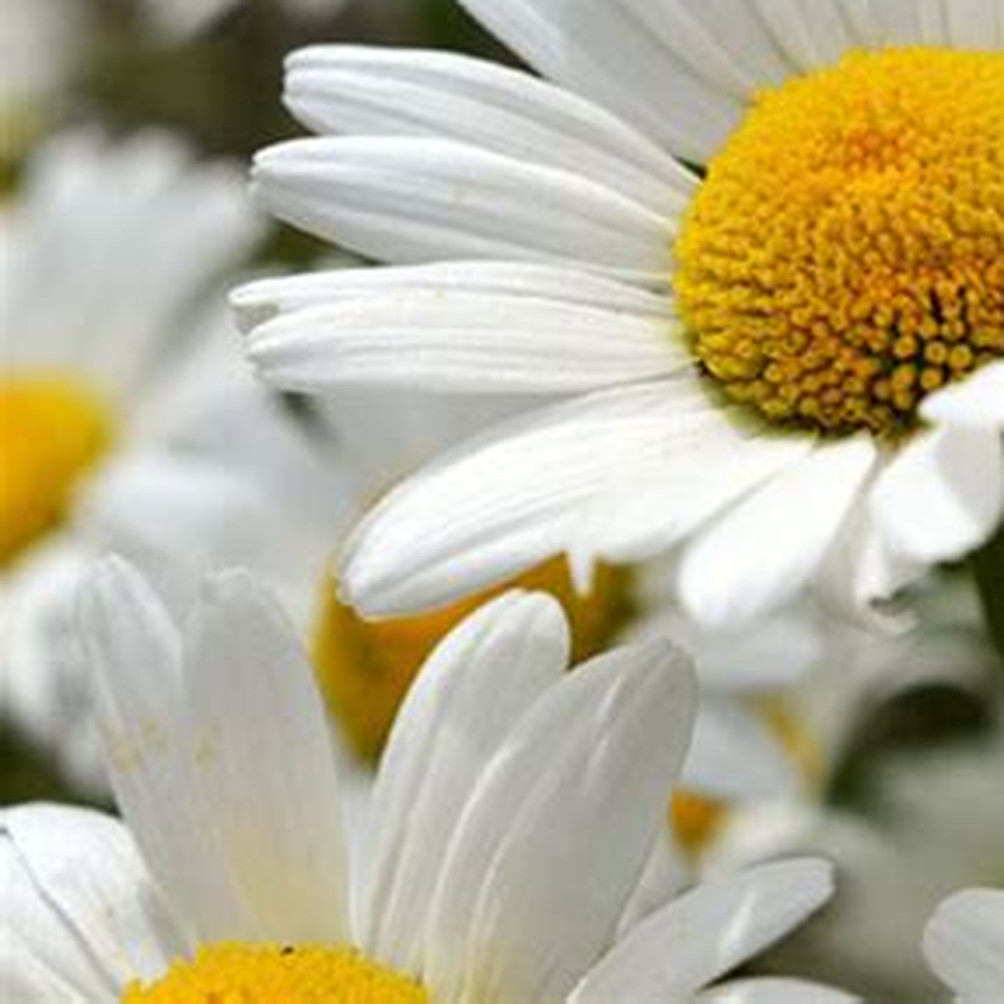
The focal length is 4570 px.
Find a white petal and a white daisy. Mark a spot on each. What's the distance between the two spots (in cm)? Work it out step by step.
White petal: pixel (557, 495), depth ≈ 16.9 cm
White daisy: pixel (893, 162), depth ≈ 18.1 cm
Difference across the image ≈ 1.8 cm
Depth difference = 18.1 - 16.9 = 1.2 cm
Distance = √(difference across the image² + depth difference²) = √(1.8² + 1.2²) = 2.2 cm
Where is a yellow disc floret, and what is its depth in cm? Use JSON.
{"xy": [897, 232], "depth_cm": 18.0}
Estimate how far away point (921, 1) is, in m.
0.191
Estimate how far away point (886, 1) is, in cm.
19.1
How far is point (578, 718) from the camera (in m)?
0.171
